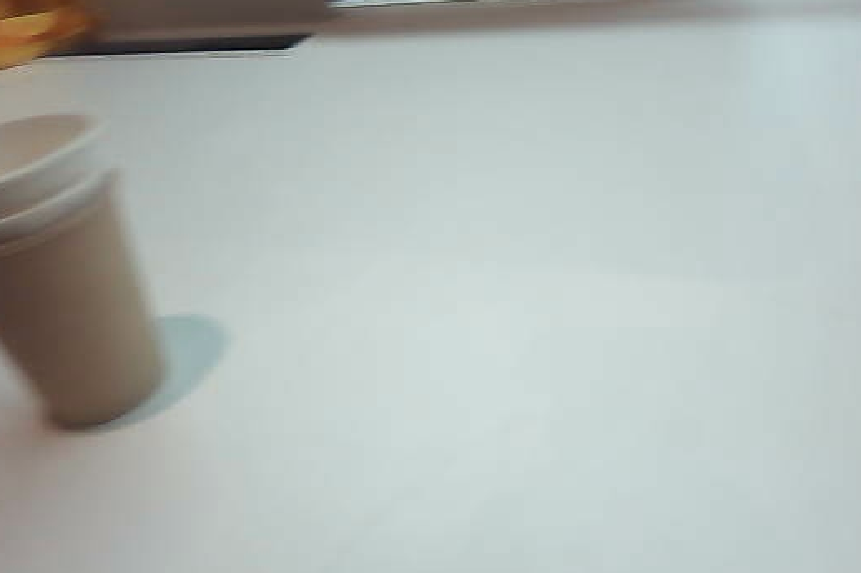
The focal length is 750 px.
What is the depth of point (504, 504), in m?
0.260
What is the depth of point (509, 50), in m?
0.653
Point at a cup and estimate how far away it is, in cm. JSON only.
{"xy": [27, 239], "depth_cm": 27.1}
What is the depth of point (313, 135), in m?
0.564
